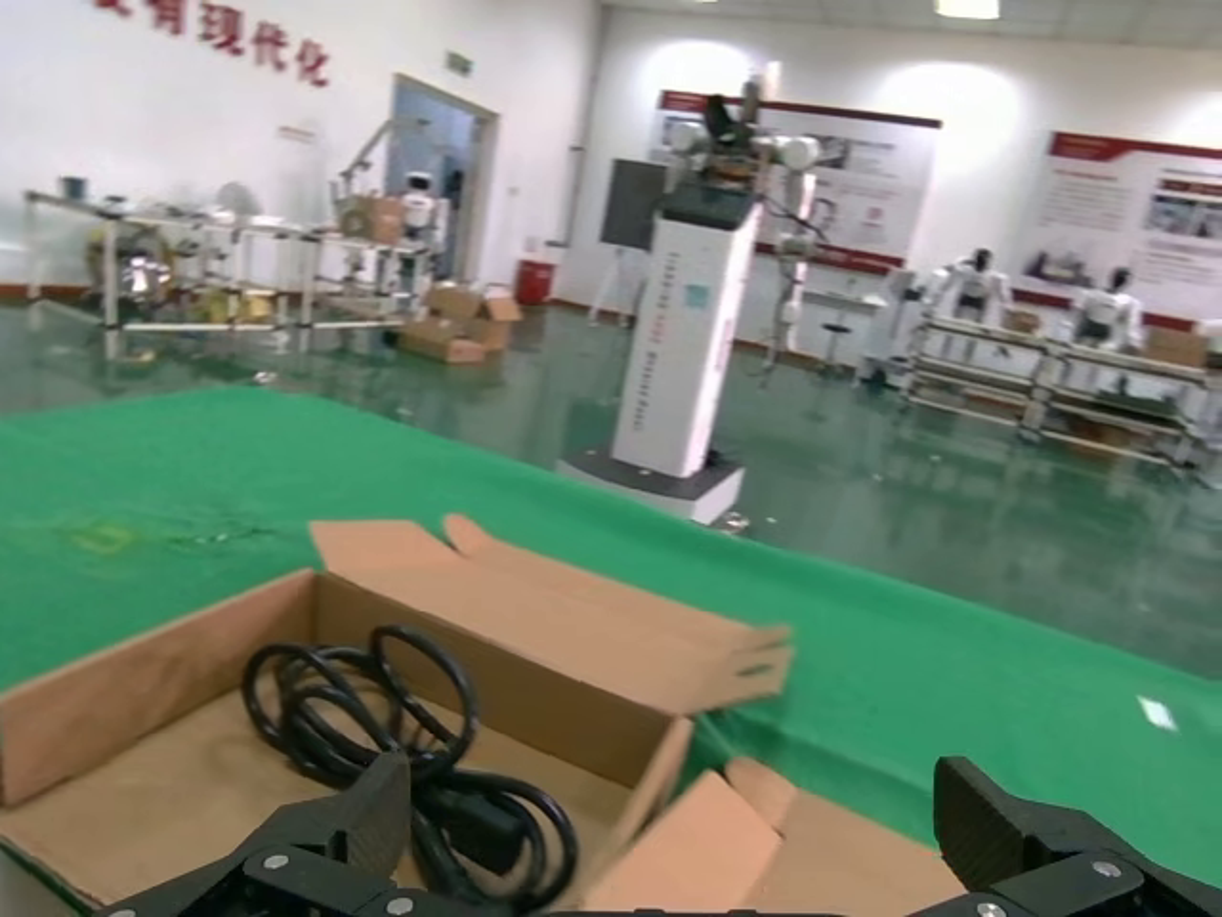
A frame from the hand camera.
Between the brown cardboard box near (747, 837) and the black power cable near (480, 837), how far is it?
12.4cm.
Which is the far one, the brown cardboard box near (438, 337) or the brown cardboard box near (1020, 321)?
The brown cardboard box near (1020, 321).
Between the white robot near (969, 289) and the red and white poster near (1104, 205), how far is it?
119.0cm.
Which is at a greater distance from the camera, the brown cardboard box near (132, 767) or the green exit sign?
The green exit sign.
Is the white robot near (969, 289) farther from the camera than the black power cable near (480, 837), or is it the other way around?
The white robot.
